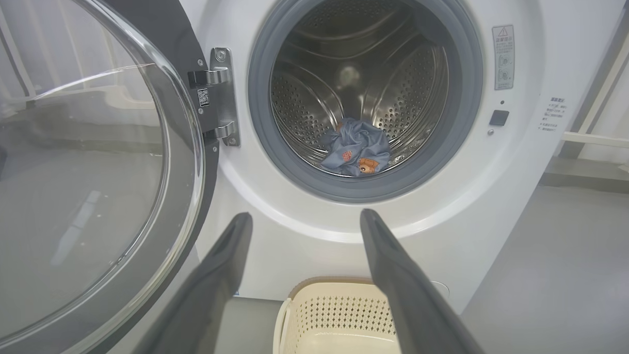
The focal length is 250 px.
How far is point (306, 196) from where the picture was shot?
48.3 centimetres

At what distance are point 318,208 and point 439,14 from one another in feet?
1.15

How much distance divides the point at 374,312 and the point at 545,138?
1.468 ft

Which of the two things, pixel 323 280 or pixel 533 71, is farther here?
pixel 323 280

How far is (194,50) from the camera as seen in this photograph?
0.979ft

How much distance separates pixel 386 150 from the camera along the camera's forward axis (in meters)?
0.53

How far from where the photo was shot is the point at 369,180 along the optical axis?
479 millimetres

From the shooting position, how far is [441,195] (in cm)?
44.0

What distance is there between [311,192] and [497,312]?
620mm

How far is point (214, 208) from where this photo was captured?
0.49m

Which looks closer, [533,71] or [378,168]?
[533,71]

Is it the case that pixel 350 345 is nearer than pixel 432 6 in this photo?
No

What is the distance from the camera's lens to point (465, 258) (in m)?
0.48

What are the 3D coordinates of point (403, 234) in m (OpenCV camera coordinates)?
(0.169, 0.110, 0.473)

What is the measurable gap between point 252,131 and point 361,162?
22.9cm

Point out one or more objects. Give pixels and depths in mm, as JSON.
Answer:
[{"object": "white washing machine", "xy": [504, 189], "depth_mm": 403}, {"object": "cream basket", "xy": [339, 327], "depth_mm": 551}]

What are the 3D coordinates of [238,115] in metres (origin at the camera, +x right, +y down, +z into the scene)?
(-0.122, -0.098, 0.410)

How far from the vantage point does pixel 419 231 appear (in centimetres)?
46.2
